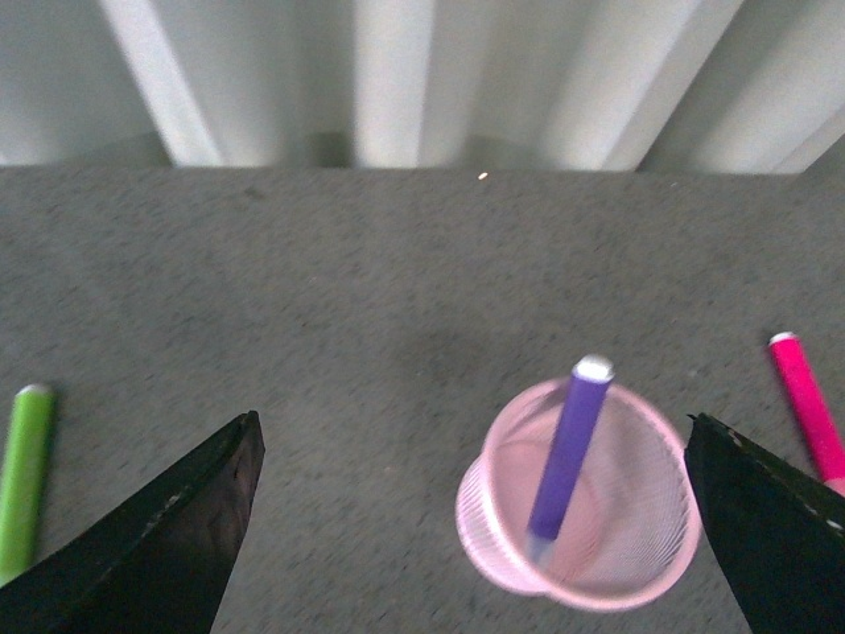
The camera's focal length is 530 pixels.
Which side of the cup would you tap to send it toward the middle of the picture, right or left?
Options: left | right
right
Is less or more of the cup found on the photo's right half than on its left half?
Options: less | more
more
